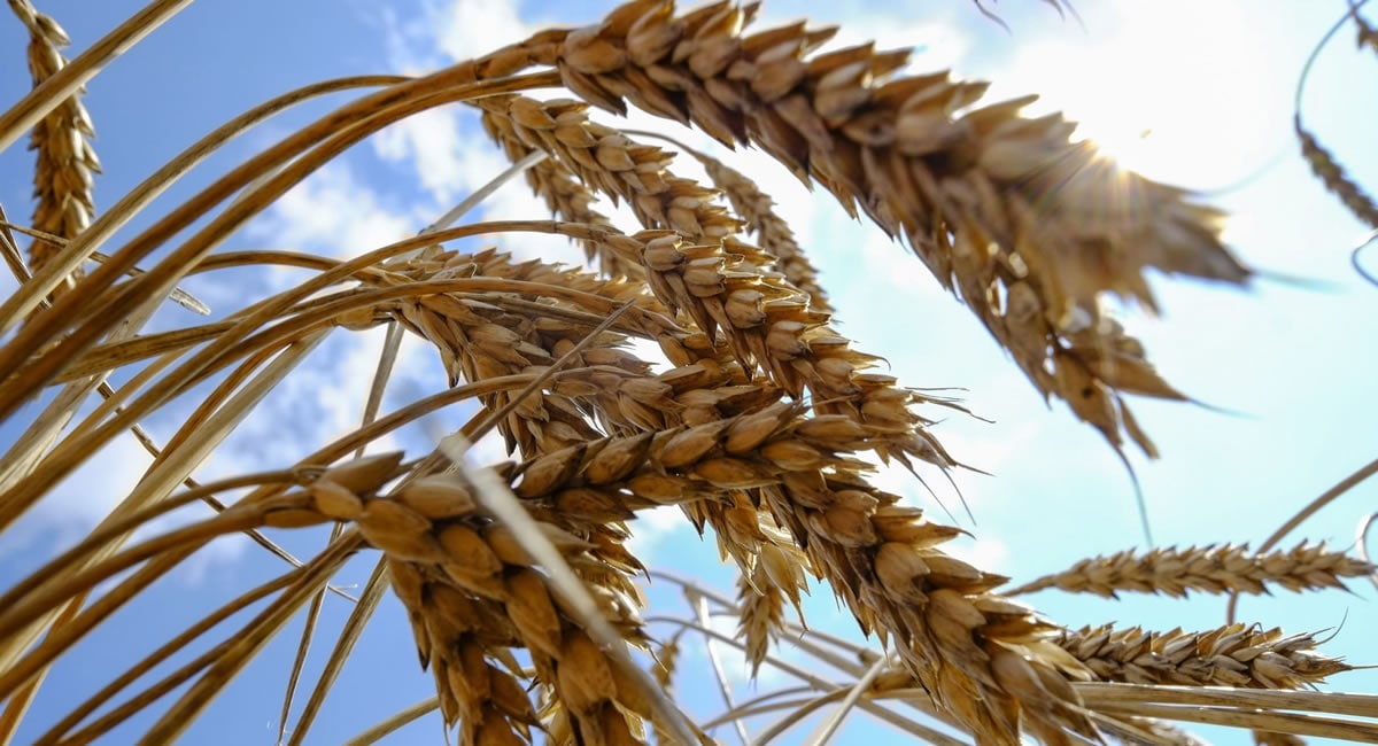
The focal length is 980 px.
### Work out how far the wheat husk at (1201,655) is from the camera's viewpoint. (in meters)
Approximately 0.251 m.

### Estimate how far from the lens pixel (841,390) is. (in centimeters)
Approximately 18.5 cm.

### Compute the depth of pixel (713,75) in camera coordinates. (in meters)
Approximately 0.157 m.

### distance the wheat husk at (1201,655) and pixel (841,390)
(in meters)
Approximately 0.141 m.

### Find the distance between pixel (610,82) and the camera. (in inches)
Approximately 6.6 in.

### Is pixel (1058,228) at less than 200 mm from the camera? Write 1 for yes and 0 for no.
1

